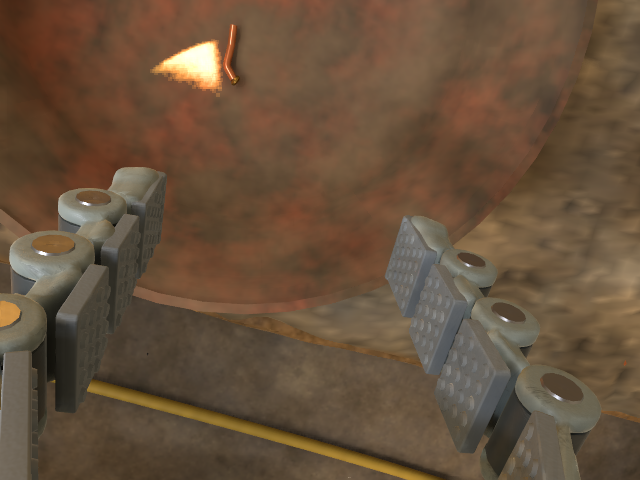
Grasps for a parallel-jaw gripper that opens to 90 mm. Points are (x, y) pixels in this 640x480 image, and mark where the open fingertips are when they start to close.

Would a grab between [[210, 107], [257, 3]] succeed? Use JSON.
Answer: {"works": false, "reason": "slips"}

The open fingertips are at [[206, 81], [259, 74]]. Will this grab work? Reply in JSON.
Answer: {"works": true}

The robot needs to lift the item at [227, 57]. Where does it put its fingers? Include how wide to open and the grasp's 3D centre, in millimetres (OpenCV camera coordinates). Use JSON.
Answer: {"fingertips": [[224, 5], [240, 105]], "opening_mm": 60, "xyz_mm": [-55, -116, 339]}

